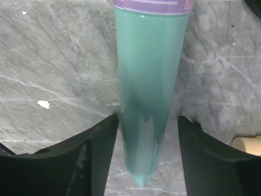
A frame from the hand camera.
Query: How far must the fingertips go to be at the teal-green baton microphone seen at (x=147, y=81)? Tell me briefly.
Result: Estimated at 5.9 cm.
